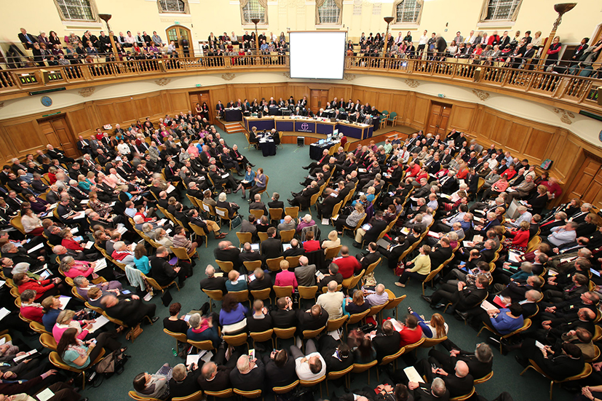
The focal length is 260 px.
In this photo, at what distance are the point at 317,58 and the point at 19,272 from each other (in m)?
17.2

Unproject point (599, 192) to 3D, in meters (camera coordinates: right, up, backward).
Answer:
(8.52, 0.23, -7.43)

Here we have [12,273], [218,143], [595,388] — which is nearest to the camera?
[595,388]

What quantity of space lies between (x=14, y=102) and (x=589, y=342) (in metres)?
17.9

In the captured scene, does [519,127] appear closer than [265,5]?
Yes

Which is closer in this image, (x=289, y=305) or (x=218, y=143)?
(x=289, y=305)

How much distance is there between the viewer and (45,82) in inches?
421

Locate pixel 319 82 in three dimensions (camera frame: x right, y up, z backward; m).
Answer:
(1.35, 8.44, -18.64)

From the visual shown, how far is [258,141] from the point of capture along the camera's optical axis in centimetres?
1400

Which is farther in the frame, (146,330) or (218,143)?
(218,143)

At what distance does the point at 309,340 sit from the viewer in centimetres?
456

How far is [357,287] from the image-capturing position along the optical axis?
6199 millimetres

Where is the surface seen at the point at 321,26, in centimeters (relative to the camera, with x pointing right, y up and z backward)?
(158, 1353, -2025)

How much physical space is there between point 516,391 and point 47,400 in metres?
7.21

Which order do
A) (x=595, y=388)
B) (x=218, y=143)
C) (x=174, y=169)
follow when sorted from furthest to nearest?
(x=218, y=143) → (x=174, y=169) → (x=595, y=388)

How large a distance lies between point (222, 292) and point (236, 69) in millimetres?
16527

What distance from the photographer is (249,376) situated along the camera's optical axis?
3676 mm

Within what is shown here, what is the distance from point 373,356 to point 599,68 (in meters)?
10.6

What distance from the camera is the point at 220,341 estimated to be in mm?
4703

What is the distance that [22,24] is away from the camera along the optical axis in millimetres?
12492

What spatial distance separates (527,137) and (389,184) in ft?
19.1

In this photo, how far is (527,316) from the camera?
191 inches

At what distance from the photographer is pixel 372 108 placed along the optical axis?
17547mm
